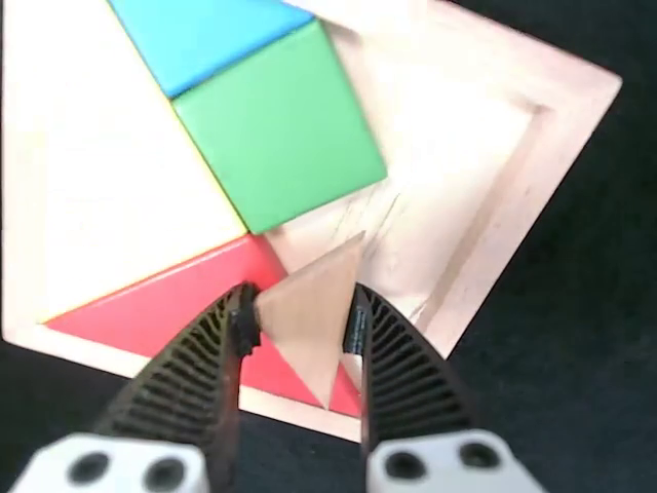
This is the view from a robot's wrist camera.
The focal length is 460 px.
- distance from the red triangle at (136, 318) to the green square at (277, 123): 0.070 m
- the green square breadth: 0.035 m
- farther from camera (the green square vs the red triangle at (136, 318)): the red triangle
